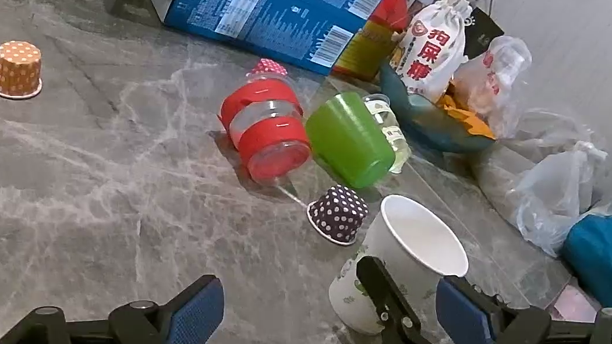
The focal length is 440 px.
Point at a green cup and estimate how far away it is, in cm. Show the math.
Pixel: (343, 131)
Edges: (324, 103), (373, 183)
Apparent size = sqrt((373 - 324)^2 + (183 - 103)^2) = 94 px
Physical size ≈ 9.5 cm
Depth = focal length * physical size / apparent size = 440 * 9.5 / 94 = 44.5 cm
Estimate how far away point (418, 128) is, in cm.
68.7
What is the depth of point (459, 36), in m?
0.665
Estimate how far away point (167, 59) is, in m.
0.441
